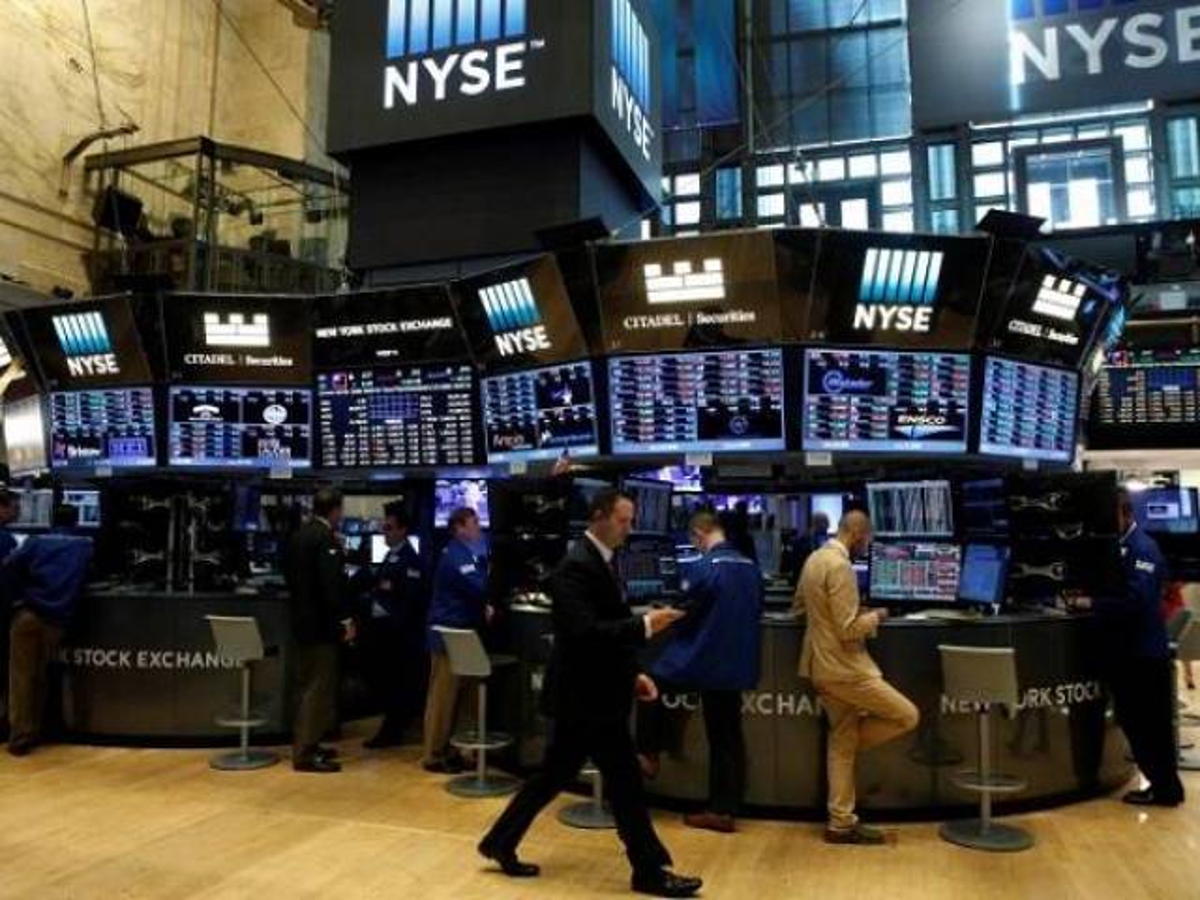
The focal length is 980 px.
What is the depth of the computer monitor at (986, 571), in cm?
526.2
